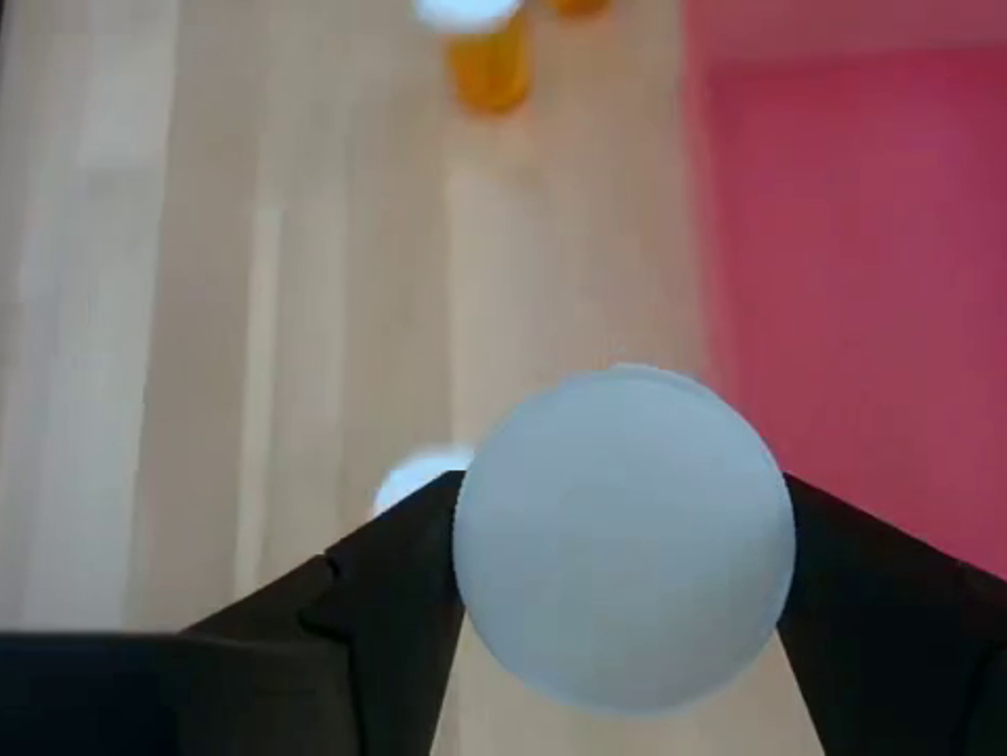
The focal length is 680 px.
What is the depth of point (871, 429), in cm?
28.2
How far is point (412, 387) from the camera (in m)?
0.30
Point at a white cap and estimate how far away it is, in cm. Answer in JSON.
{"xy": [624, 517], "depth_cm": 8.7}
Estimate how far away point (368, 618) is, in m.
0.06
